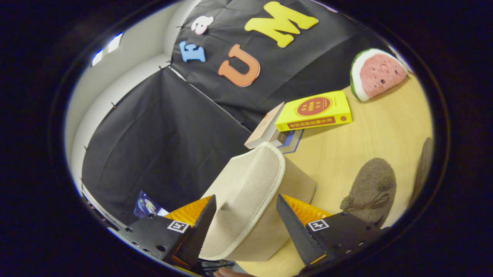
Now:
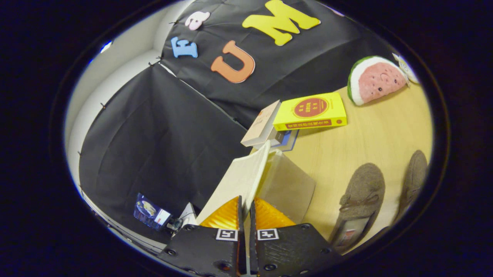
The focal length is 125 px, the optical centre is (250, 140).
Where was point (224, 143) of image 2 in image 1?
[230, 147]
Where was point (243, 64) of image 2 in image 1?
[248, 67]
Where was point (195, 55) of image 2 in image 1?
[202, 59]
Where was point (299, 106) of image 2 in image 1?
[302, 105]
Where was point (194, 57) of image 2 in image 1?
[202, 61]
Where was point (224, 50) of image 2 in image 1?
[230, 54]
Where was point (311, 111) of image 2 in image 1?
[314, 109]
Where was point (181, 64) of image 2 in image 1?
[190, 68]
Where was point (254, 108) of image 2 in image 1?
[261, 112]
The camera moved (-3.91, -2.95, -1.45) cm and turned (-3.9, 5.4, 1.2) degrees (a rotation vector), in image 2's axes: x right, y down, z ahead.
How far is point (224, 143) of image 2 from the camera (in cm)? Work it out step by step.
In image 1: (230, 147)
Lens distortion: small
Without the rotation = (230, 147) rotated by (3.9, -5.4, -1.2) degrees = (218, 139)
Shift in x = 218 − 224 = -6 px, too small to triangulate
Depth by eye ≈ 104.9 cm
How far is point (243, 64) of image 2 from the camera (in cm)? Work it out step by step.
In image 1: (248, 67)
Lens distortion: too large to triangulate
Depth by eye ≈ 64.9 cm
